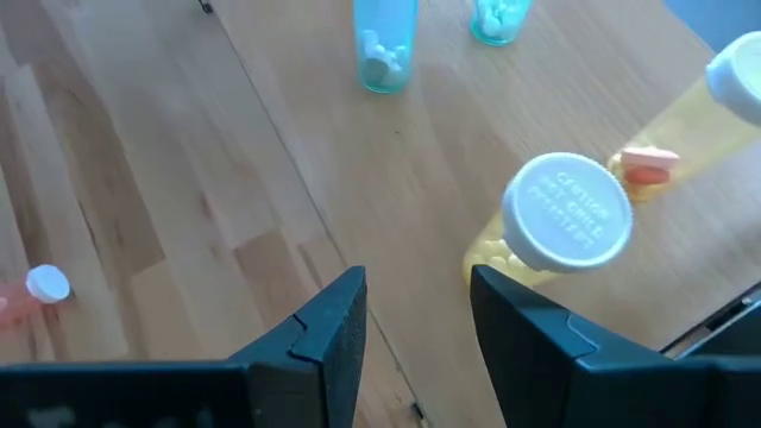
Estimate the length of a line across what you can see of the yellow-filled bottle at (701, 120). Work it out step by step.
Actual size ≈ 2.2 cm
Edges: (679, 98), (731, 152)
Size in pixels = √((731 - 679)² + (152 - 98)²) = 75 px
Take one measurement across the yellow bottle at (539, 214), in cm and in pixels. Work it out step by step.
Actual size ≈ 2.4 cm
Edges: (525, 166), (557, 274)
Size in pixels = √((557 - 525)² + (274 - 166)²) = 113 px
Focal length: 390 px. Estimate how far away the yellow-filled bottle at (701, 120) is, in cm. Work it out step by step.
Depth = focal length × actual size / size in pixels = 390 × 2.2 / 75 = 11.4 cm
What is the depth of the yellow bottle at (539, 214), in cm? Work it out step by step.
Depth = focal length × actual size / size in pixels = 390 × 2.4 / 113 = 8.3 cm
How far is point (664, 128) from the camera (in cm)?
13.1
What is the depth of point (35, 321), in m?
0.265
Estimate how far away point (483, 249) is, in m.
0.135
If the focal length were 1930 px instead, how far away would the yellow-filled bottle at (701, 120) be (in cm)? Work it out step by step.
Depth = focal length × actual size / size in pixels = 1930 × 2.2 / 75 = 56.6 cm
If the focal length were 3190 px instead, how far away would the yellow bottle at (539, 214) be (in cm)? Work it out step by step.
Depth = focal length × actual size / size in pixels = 3190 × 2.4 / 113 = 67.8 cm
